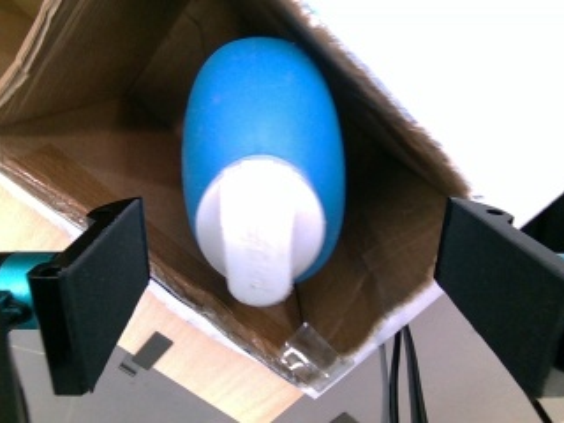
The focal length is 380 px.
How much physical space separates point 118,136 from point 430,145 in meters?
0.15

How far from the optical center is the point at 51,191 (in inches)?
4.81

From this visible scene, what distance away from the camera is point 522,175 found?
30.7cm

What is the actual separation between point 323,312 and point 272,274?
9.8 cm

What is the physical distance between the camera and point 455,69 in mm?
278

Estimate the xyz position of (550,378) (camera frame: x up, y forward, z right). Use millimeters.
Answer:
(-30, 71, 48)

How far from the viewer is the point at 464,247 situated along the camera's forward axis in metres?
0.09

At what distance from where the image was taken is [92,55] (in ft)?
0.51

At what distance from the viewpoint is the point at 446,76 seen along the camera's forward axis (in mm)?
279

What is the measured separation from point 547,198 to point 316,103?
0.28 metres

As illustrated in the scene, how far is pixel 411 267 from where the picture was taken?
0.15 metres

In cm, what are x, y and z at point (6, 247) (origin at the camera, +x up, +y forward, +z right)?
(-3.2, 32.6, -24.7)

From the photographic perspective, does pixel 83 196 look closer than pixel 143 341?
Yes

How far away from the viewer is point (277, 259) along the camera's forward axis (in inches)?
3.51

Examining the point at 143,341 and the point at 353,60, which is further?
the point at 143,341

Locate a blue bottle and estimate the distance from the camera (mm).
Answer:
(263, 180), 86 mm

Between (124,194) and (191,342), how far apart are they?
0.25 metres

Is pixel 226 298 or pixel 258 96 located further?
pixel 226 298
